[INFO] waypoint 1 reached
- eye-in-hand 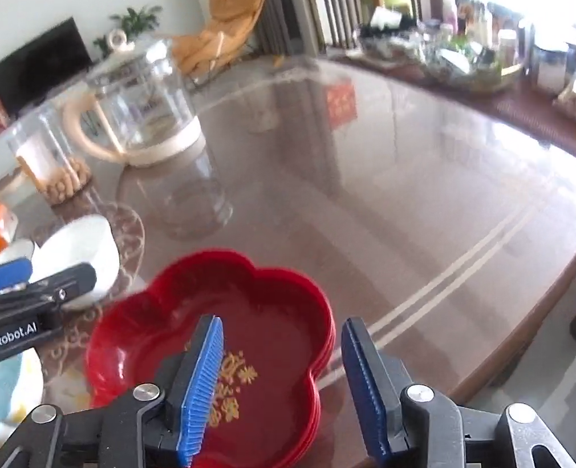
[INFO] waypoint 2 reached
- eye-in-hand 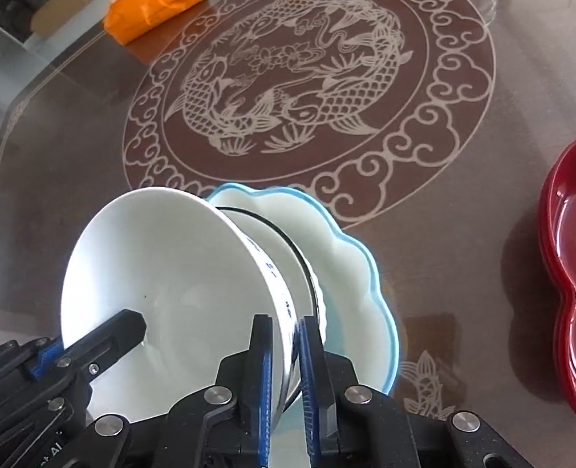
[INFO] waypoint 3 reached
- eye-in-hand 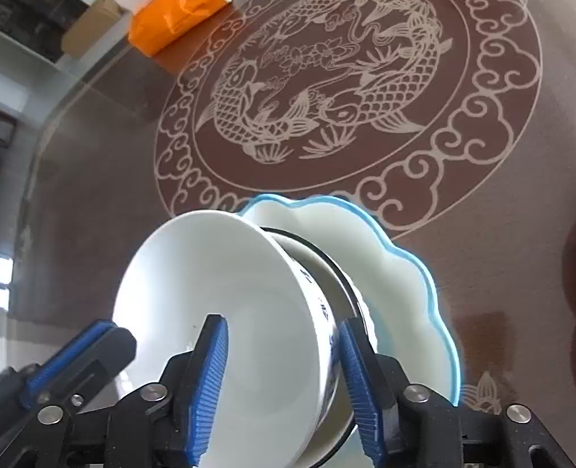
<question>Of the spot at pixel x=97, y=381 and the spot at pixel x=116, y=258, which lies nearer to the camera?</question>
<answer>The spot at pixel x=97, y=381</answer>
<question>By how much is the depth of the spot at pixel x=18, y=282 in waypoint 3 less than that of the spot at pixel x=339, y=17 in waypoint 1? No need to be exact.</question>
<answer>1.6 m</answer>
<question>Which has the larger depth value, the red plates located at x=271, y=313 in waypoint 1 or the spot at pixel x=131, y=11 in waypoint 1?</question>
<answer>The spot at pixel x=131, y=11 in waypoint 1</answer>
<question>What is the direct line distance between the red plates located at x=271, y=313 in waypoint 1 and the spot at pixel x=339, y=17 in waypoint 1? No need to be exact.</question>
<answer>2.4 m</answer>
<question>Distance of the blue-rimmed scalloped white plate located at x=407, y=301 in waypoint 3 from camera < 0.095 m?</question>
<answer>No</answer>
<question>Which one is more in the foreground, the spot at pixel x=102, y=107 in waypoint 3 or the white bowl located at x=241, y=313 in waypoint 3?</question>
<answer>The white bowl located at x=241, y=313 in waypoint 3</answer>
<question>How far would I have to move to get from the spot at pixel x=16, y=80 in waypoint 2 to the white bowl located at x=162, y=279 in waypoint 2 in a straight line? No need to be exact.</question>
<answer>3.5 m</answer>
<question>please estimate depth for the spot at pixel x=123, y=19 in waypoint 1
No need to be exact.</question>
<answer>2.2 m</answer>
